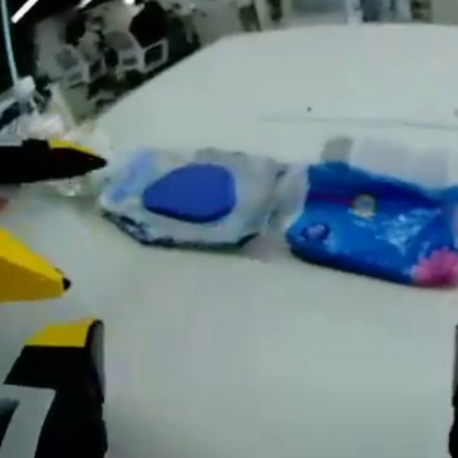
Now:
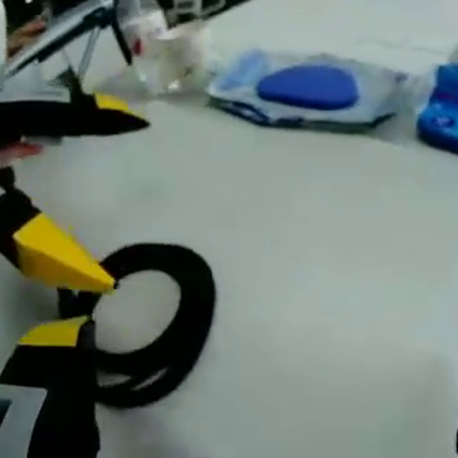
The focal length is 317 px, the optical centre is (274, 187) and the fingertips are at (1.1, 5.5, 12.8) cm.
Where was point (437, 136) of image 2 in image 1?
[310, 252]
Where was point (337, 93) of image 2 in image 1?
[215, 201]
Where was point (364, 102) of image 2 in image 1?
[239, 211]
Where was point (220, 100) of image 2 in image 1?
[109, 213]
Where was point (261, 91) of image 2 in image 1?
[146, 201]
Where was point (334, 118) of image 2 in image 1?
[204, 238]
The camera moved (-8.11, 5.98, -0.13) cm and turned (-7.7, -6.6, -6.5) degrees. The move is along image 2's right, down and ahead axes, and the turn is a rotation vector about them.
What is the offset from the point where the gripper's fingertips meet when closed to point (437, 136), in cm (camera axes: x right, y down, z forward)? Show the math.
In image 1: (310, 252)
Lens distortion: too large to triangulate
Depth by eye ≈ 22.2 cm
Right of the camera ≈ 12.8 cm
Down from the camera ≈ -4.0 cm
Offset = (right, down, depth) - fingertips = (12.8, -4.0, 22.2) - (1.1, 5.5, 12.8) = (11.7, -9.5, 9.4) cm
Is that point where the fingertips would close? no
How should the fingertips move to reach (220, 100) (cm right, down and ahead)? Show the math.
In image 1: (109, 213)
Lens distortion: too large to triangulate
Depth by eye ≈ 32.7 cm
Right of the camera ≈ -5.8 cm
Down from the camera ≈ -9.3 cm
Offset = (right, down, depth) - fingertips = (-5.8, -9.3, 32.7) - (1.1, 5.5, 12.8) = (-6.9, -14.8, 19.9) cm
Is that point where the fingertips would close? no
